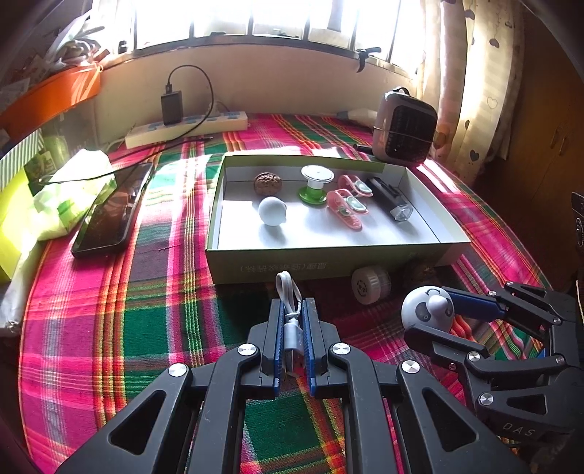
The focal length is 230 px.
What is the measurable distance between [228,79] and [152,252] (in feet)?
1.530

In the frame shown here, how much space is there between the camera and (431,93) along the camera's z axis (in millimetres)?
422

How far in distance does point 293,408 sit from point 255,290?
86mm

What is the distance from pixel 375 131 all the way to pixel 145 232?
371 millimetres

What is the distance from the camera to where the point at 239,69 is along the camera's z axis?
1.299 feet

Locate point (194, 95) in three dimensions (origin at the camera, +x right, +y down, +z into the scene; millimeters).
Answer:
(-227, -358, 402)

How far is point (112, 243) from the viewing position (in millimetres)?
161

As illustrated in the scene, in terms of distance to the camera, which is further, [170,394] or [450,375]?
[450,375]

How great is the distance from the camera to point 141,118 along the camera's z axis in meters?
0.380

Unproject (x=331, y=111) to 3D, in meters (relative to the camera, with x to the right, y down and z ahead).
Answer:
(0.111, -0.384, 0.541)

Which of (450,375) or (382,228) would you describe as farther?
(382,228)

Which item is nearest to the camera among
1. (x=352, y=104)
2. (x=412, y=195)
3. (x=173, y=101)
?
(x=412, y=195)

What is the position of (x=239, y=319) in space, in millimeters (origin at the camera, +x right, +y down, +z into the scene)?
(-35, 48, 143)

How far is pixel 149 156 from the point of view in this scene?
289mm

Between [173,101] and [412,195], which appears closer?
[412,195]

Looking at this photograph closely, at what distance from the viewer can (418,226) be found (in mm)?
235

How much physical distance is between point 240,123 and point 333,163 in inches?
9.44

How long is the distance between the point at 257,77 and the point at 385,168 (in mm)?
400

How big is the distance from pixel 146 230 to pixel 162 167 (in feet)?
0.452

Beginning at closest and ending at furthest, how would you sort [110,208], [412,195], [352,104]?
[110,208], [412,195], [352,104]

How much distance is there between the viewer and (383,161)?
358 millimetres

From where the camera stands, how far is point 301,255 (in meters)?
0.143

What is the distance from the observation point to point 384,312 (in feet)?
0.516
